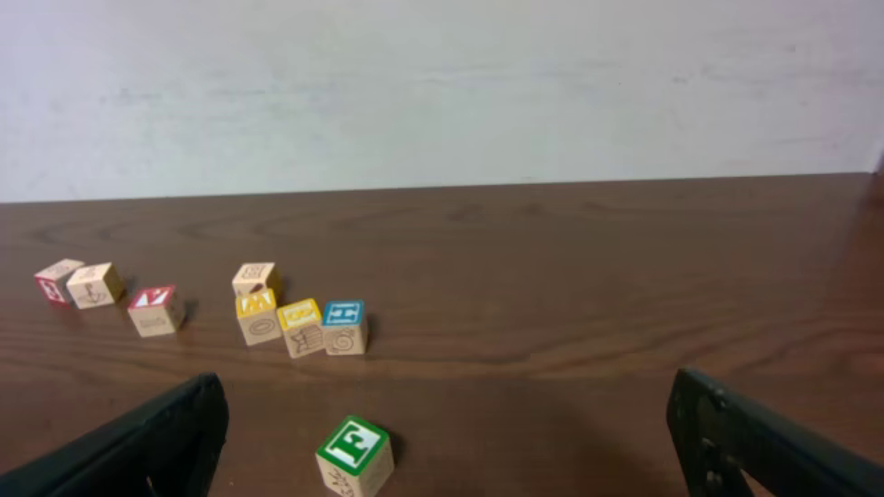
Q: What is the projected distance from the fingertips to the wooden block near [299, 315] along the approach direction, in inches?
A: 8.5
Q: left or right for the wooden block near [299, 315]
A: left
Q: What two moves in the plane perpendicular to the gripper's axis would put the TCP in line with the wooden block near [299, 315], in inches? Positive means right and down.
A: -4.2, 4.7
